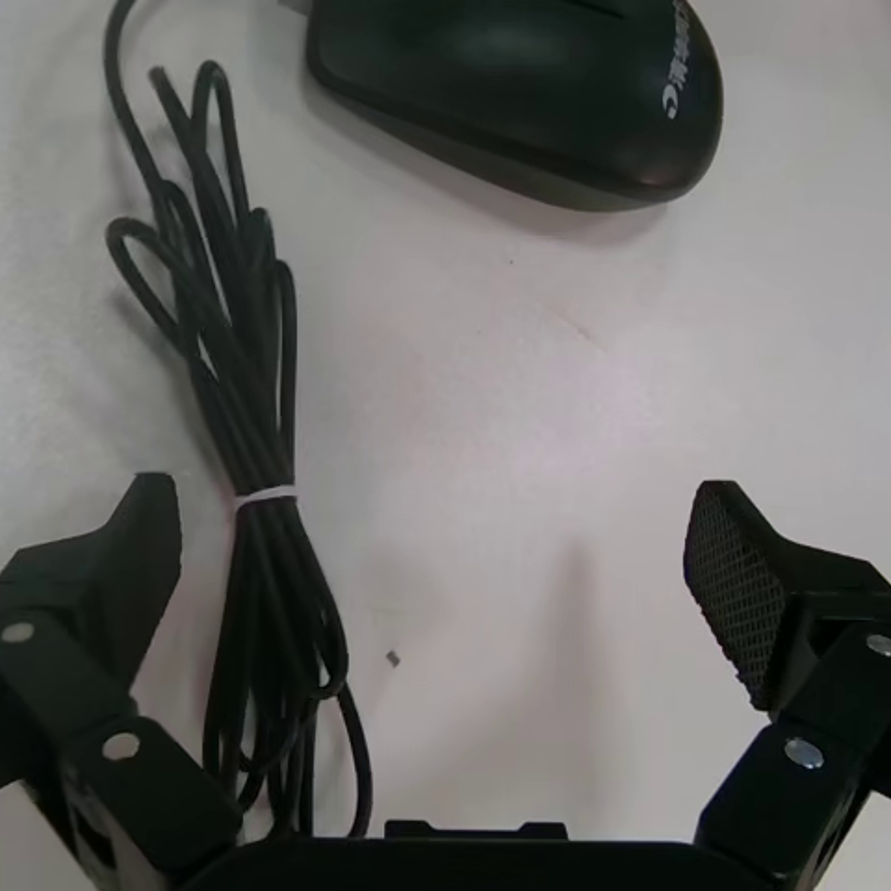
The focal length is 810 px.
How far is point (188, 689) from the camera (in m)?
0.181
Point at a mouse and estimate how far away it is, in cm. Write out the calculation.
Location: (555, 93)
Edges: (346, 105), (721, 105)
Span in pixels = 721 − 346 = 375 px
True span ≈ 9.7 cm
Distance = focal length × true span ÷ span in pixels = 810 × 9.7 ÷ 375 = 21.0 cm
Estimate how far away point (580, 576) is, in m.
0.214
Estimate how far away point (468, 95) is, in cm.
19.5
